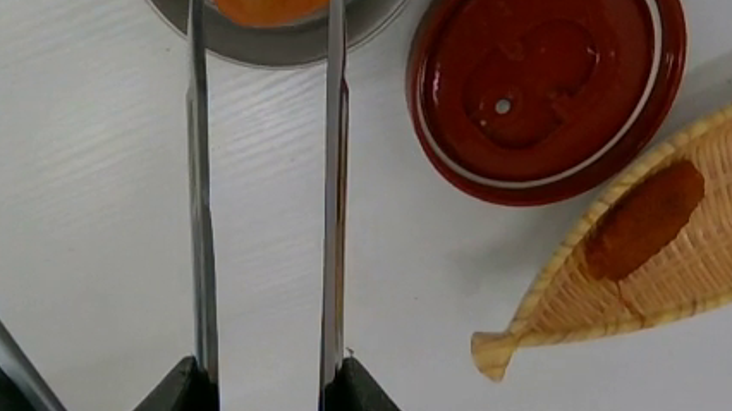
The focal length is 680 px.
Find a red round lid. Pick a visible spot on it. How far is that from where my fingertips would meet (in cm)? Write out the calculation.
Where the fingertips would meet: pixel (270, 364), depth ≈ 14.9 cm
Red round lid: pixel (549, 55), depth ≈ 29.1 cm
Forward = object depth - fingertip depth = 29.1 - 14.9 = 14.2 cm
Right of the fingertips ≈ 11.7 cm
Down from the fingertips ≈ -11.4 cm
Total distance = sqrt(forward^2 + right^2 + down^2) = sqrt(14.2^2 + 11.7^2 + (-11.4)^2) = 21.6 cm
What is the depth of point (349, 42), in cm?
26.7
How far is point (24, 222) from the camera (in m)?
0.33
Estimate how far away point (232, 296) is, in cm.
36.0
